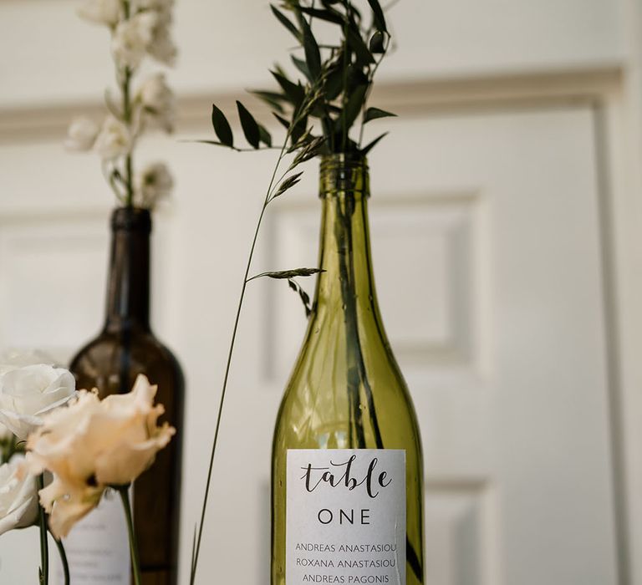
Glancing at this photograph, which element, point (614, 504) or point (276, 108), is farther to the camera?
point (614, 504)

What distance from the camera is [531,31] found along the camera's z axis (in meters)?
1.03

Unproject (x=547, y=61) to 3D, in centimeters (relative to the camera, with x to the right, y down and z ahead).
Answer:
(32, -32, 102)

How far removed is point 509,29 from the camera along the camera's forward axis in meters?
1.04

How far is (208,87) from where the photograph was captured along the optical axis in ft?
3.56

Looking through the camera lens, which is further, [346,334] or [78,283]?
[78,283]

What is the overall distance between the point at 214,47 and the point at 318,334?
0.70 meters

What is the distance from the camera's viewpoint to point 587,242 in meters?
1.02

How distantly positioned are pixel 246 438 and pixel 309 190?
1.21 ft

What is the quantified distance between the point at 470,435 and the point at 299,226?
1.26 ft

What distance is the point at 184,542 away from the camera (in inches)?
40.1

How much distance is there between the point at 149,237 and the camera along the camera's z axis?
0.65 meters

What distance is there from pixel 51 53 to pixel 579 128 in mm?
808

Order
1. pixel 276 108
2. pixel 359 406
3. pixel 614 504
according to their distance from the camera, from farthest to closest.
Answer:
1. pixel 614 504
2. pixel 276 108
3. pixel 359 406

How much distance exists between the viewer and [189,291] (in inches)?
42.6

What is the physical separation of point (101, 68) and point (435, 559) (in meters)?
0.87

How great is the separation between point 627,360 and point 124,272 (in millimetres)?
693

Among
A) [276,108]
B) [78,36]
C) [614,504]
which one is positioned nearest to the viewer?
[276,108]

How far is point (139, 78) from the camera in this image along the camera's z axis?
1136 mm

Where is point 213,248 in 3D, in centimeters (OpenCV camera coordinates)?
(-16, -7, 108)

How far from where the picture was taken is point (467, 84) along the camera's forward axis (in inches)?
41.2

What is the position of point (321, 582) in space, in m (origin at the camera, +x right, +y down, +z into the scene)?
(0.00, 0.18, 0.46)
